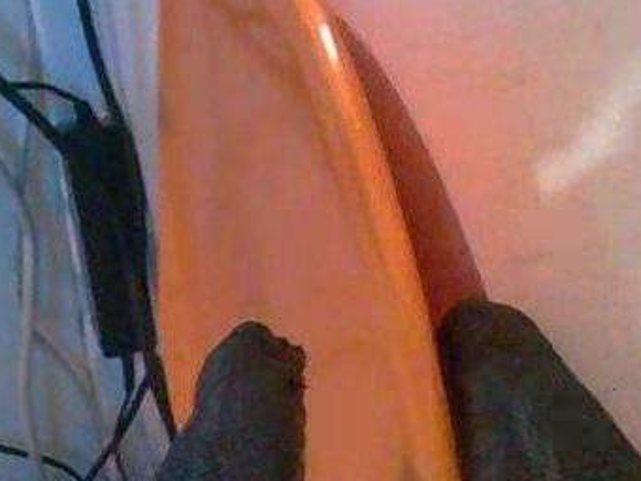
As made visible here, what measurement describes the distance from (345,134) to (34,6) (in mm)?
365

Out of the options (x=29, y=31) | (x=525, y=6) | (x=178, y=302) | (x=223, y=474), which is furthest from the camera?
(x=29, y=31)

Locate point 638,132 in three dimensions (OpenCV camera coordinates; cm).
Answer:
(3.3, -1.1, 8.0)

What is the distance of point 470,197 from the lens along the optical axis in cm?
10.5

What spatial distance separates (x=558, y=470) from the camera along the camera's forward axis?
0.226 feet

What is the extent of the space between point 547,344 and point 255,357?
3.5 centimetres

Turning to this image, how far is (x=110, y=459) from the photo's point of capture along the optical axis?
504 millimetres

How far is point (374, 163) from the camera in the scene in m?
0.09

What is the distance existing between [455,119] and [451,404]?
0.04 meters

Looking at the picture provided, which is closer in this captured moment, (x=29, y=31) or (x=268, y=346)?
(x=268, y=346)

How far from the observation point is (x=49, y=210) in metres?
0.44

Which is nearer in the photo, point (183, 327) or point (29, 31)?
point (183, 327)

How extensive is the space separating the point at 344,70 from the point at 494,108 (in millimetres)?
20

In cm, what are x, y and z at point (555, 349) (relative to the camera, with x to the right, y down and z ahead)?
(3.0, 1.4, 9.5)

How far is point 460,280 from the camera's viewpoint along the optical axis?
110mm

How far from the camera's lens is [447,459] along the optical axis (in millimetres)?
80

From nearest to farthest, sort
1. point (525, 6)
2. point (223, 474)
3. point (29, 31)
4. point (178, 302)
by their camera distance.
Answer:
point (223, 474) < point (525, 6) < point (178, 302) < point (29, 31)

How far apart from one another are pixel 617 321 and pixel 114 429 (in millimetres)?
469

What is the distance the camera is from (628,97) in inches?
3.16

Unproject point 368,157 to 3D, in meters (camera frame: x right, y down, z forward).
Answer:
(0.006, -0.010, 0.092)

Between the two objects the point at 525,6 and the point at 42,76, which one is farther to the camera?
the point at 42,76

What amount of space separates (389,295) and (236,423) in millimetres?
26

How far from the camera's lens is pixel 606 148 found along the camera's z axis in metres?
0.08
